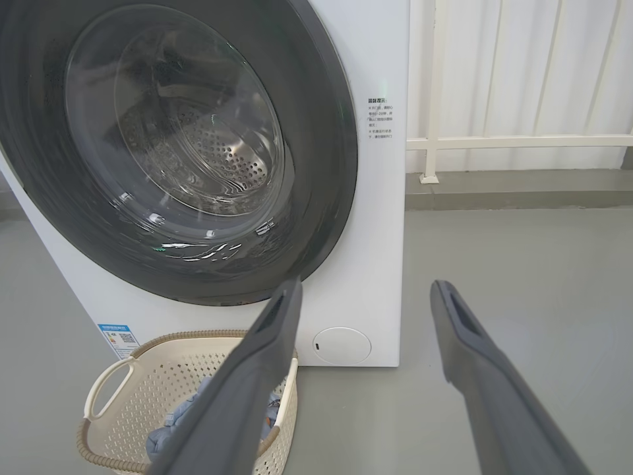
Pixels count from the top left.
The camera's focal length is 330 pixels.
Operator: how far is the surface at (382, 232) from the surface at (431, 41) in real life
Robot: 35.8 inches.
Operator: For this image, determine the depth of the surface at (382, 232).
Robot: 17.8 inches.
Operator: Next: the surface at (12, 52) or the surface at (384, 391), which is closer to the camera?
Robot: The surface at (12, 52).
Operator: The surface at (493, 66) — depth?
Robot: 40.6 inches.
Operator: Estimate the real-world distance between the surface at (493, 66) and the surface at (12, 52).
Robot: 46.9 inches.
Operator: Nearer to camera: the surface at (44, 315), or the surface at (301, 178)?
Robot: The surface at (301, 178).
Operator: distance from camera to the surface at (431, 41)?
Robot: 40.7 inches.
